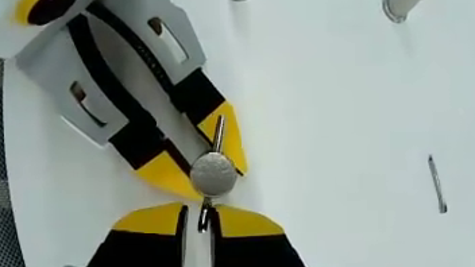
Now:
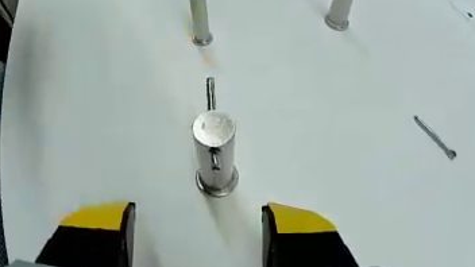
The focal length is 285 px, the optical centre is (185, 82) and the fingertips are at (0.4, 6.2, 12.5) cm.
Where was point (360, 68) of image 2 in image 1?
[399, 80]
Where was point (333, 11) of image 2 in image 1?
out of view
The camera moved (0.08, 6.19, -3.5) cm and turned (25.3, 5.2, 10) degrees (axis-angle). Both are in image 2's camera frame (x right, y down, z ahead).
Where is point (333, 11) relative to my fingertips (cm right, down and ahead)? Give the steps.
Match in image 1: out of view, so can't triangulate
Estimated depth: about 24.2 cm
Right of the camera: about 14.3 cm
Down from the camera: about -6.9 cm
Offset = (right, down, depth) - fingertips = (14.3, -6.9, 24.2) - (0.4, 6.2, 12.5) = (13.9, -13.1, 11.7) cm
If I closed now, would that point be between the fingertips? no
